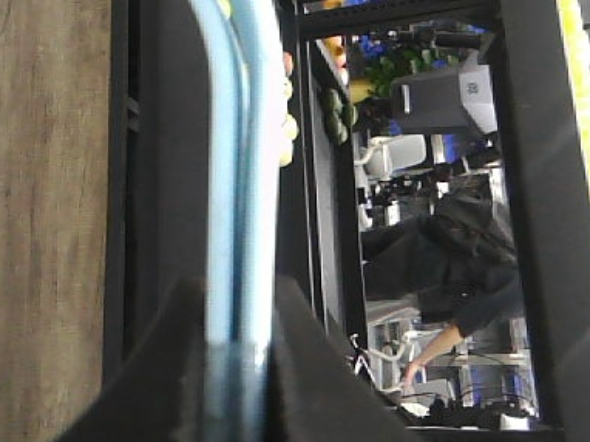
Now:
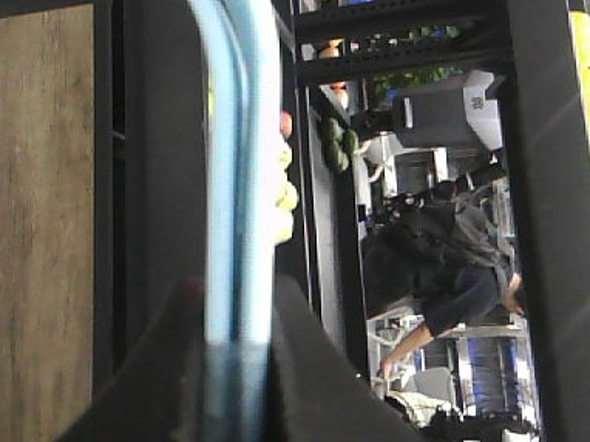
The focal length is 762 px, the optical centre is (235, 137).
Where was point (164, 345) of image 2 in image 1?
on the gripper
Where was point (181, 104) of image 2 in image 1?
hidden
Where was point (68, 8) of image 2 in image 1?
out of view
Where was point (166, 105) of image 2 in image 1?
[177, 0]
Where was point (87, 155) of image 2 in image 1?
[104, 49]
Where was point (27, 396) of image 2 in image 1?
[43, 260]
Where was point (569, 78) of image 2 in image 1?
out of view
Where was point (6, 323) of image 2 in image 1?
[26, 198]
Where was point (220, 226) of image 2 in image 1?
moved
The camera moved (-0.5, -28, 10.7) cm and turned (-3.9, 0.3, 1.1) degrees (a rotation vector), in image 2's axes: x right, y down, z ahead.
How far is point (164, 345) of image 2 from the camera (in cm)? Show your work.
In image 1: it moves with the camera, so can't triangulate
Depth by eye ≈ 9.4 cm
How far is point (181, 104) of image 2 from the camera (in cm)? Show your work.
In image 1: hidden, so can't triangulate
Depth by eye ≈ 121.9 cm
